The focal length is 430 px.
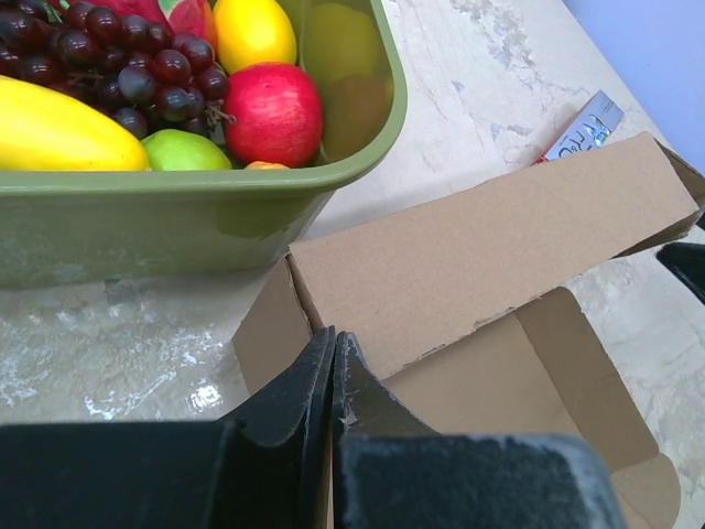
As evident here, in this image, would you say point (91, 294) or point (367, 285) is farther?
point (91, 294)

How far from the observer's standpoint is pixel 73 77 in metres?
0.250

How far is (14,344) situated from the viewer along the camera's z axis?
267 mm

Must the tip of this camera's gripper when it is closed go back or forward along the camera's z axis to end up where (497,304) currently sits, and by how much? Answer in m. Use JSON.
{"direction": "forward", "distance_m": 0.028}

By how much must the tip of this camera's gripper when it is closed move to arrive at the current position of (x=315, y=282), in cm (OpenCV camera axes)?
(-0.8, -1.9, 1.0)

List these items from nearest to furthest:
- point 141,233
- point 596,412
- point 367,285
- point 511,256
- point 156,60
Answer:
point 367,285, point 511,256, point 141,233, point 156,60, point 596,412

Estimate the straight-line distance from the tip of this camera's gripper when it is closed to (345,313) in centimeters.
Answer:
1.1

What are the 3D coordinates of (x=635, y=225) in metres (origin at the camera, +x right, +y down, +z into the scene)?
(0.148, -0.023, 0.229)

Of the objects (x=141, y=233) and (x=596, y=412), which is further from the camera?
(x=596, y=412)

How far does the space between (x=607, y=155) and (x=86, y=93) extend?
0.312 metres

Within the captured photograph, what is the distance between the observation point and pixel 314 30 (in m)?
0.334

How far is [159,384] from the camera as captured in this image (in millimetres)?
288

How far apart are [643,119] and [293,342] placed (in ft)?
2.330

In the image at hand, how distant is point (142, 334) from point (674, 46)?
2.672 feet

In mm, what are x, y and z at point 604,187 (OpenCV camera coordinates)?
(134, -44, 234)

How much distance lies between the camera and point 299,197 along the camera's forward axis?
21.6 centimetres

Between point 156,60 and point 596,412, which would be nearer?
point 156,60

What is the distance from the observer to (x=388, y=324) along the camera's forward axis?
159 mm

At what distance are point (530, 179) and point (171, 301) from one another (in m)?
0.251

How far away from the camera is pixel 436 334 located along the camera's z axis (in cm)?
16.2

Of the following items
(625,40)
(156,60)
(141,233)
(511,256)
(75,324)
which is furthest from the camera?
(625,40)

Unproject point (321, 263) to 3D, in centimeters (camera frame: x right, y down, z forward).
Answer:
(-1.4, -0.2, 16.2)

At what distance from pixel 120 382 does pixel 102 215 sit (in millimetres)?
141

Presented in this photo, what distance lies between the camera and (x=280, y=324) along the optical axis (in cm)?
18.7

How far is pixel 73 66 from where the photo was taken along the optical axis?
240 millimetres

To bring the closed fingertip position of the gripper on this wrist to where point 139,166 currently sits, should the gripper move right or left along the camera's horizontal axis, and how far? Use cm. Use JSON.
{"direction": "left", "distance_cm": 10.7}

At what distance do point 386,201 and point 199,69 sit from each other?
7.89 inches
